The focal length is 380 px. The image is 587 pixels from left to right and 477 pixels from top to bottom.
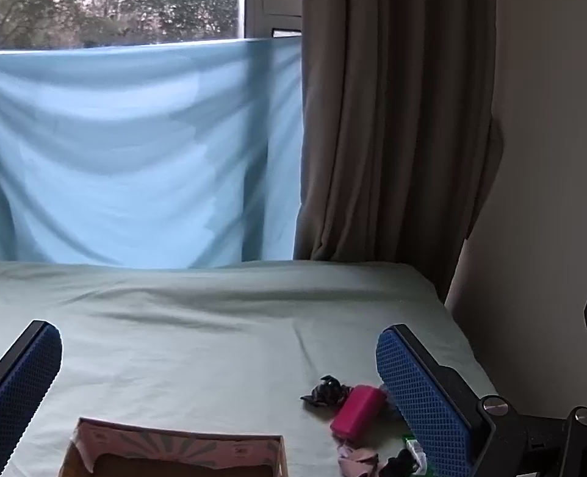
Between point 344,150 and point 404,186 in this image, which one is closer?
point 344,150

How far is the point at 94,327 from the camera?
736 mm

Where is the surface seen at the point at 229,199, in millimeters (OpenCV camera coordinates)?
(-198, -120, 1148)

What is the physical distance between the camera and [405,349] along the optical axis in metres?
0.10

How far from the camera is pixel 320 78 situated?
82.3 centimetres

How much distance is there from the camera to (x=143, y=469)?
47.6 centimetres

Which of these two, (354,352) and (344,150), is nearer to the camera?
(354,352)

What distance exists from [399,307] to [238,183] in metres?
0.59

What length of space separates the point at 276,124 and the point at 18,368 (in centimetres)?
106.0

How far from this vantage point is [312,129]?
0.89 metres

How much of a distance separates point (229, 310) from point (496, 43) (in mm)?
1007

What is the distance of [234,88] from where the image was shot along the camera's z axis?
990mm

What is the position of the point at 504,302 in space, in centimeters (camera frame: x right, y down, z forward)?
(57.6, 17.4, 88.7)

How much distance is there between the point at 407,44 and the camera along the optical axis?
843mm

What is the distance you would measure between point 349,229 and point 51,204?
3.043ft

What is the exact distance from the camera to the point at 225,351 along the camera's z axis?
0.75 m

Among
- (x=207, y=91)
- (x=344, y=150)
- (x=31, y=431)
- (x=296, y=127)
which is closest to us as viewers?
(x=31, y=431)

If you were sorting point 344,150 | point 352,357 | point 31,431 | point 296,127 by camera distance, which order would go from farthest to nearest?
1. point 296,127
2. point 344,150
3. point 352,357
4. point 31,431

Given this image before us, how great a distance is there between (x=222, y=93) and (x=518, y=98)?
0.82 meters

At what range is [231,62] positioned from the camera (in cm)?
95.9

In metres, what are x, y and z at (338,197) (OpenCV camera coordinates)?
(0.117, -0.103, 0.948)

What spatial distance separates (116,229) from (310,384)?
0.79 metres
